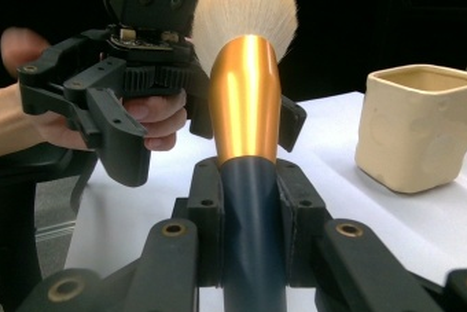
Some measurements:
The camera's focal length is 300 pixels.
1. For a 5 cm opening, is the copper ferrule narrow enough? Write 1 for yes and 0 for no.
1
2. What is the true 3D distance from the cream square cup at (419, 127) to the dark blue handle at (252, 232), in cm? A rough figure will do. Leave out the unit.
25
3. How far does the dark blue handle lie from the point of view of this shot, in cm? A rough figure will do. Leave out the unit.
8
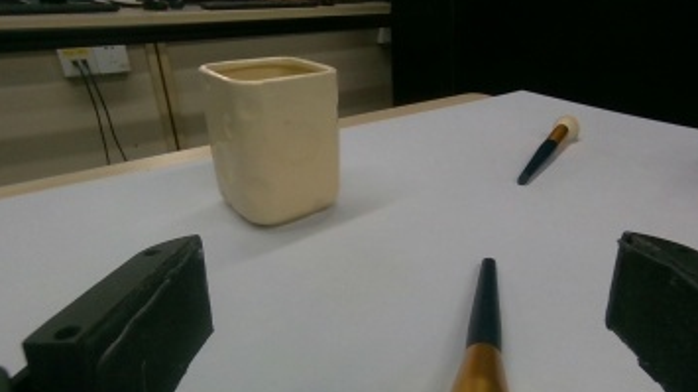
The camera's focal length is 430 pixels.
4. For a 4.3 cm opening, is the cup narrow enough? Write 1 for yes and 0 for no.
0
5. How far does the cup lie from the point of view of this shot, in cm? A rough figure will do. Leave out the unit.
29
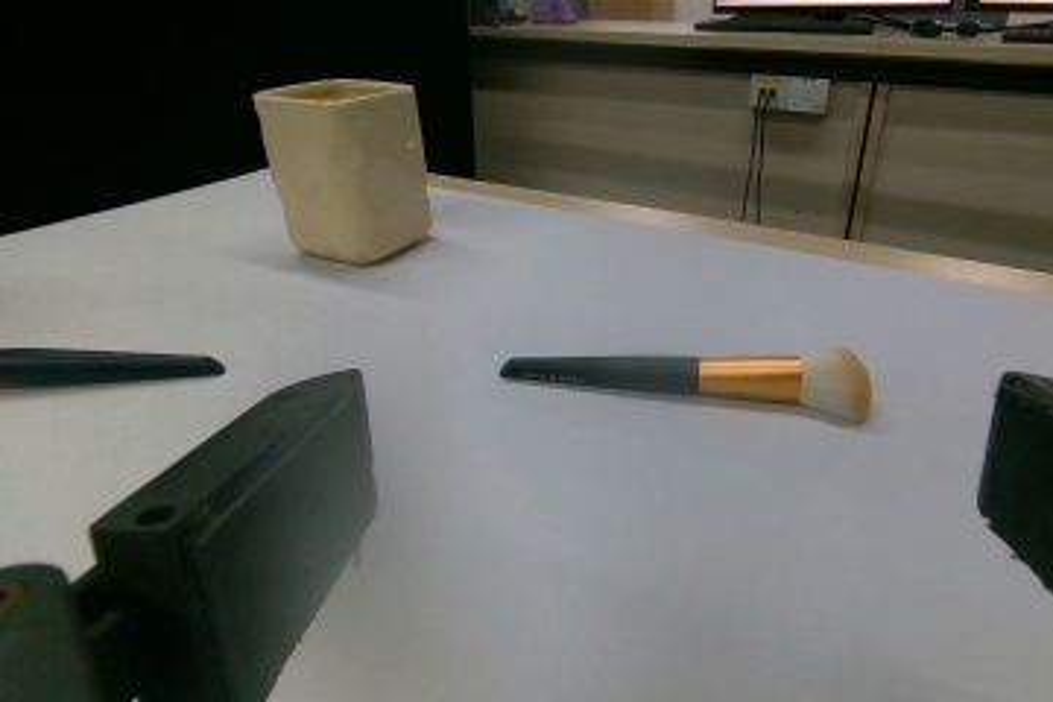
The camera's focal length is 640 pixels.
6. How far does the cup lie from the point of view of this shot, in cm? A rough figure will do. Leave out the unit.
40
